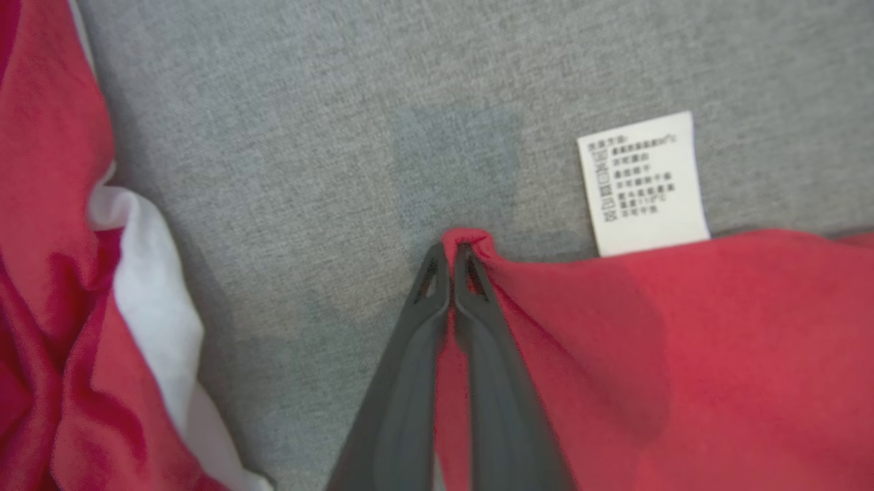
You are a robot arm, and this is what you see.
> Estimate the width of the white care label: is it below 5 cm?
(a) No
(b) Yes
(b) Yes
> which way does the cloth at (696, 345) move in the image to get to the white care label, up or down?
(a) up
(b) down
(a) up
